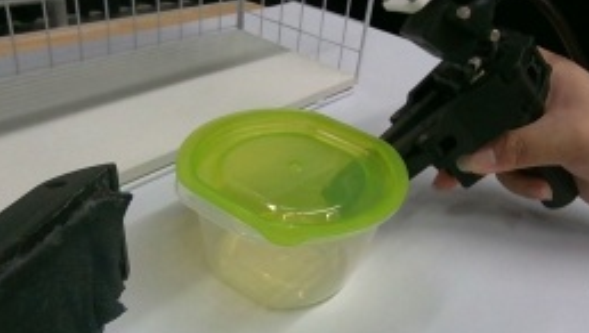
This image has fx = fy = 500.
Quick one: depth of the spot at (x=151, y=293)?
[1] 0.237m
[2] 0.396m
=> 1
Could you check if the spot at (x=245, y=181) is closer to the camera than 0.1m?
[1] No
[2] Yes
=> 1
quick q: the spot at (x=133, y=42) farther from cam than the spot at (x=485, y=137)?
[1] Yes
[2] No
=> 1
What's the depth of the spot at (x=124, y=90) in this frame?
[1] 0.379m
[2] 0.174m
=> 1
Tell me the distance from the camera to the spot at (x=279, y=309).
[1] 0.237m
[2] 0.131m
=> 1
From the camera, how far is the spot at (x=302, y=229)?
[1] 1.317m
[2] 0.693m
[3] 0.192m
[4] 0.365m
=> 3
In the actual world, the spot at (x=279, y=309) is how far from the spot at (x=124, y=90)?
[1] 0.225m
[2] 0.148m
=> 1
